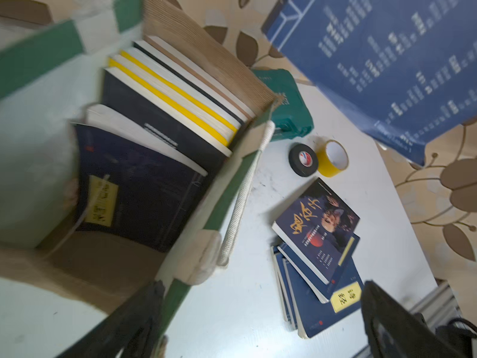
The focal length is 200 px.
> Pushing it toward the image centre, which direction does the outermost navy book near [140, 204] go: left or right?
right
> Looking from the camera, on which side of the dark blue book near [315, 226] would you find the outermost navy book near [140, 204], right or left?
left
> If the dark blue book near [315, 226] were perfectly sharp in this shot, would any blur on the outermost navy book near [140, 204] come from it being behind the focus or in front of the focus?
in front of the focus
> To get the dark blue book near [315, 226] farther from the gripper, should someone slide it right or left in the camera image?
right
